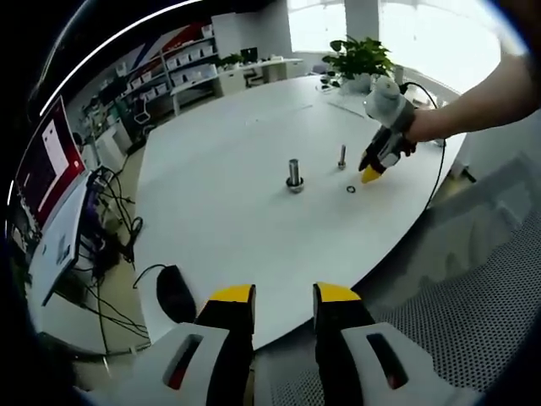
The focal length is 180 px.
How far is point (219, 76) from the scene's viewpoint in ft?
7.271

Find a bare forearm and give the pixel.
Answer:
(473, 105)

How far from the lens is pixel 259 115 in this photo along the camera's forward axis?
2.097 ft

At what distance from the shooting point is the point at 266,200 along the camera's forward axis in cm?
35.3

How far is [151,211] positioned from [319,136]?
510 mm

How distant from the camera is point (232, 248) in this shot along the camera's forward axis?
0.966 ft

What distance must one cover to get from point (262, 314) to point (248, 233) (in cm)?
14.1

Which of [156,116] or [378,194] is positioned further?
[156,116]

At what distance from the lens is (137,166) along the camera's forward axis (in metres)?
2.234

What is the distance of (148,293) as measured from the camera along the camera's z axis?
0.241 m

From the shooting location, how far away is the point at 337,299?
91 millimetres

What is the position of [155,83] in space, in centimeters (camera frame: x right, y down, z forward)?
(-340.3, -329.3, 303.3)

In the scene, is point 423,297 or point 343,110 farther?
point 343,110

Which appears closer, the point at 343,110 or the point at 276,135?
the point at 276,135

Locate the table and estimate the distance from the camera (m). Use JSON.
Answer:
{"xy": [229, 203], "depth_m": 0.361}

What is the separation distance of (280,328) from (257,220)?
0.192 meters

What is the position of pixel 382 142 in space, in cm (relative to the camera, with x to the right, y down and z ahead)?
(19.3, -12.1, 28.8)

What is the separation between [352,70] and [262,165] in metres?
0.794

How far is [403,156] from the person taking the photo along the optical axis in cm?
40.9
